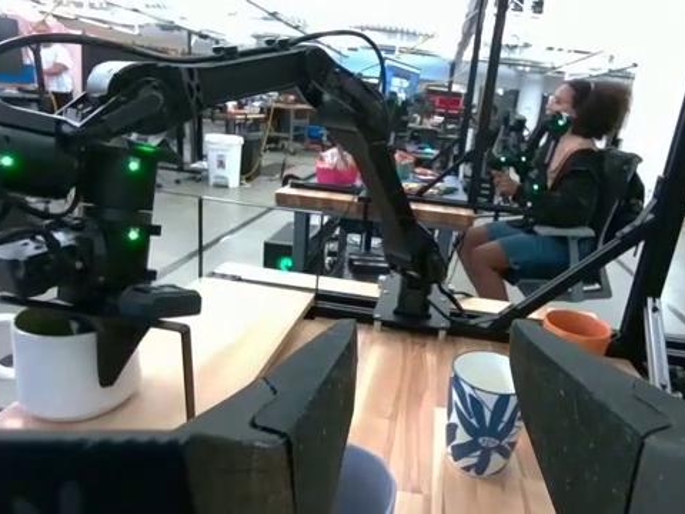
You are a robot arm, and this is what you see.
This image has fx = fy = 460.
> If the wrist rolled 180 degrees so the camera is upside down, would the blue-flowered mug at x=483, y=407 show up to the right or left of the white mug at x=60, y=394?
A) left B) right
A
> Sweeping the gripper from the image's left edge toward its right edge, which object does it meet first, the blue-flowered mug at x=483, y=407 or the white mug at x=60, y=394?
A) the white mug B) the blue-flowered mug
A
